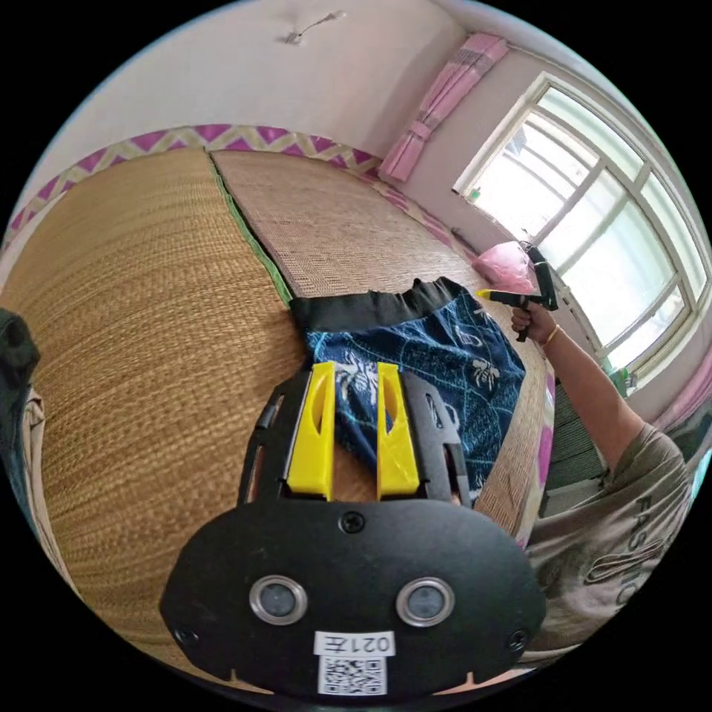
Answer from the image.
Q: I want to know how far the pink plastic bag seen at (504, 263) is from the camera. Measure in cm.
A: 114.8 centimeters
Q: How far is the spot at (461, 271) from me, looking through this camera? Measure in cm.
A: 104.3 centimeters
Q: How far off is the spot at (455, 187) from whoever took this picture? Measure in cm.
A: 163.0 centimeters
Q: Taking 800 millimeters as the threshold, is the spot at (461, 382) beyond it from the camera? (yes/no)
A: No
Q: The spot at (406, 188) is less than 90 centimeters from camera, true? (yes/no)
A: No
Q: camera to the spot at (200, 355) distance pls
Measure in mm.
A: 243 millimeters
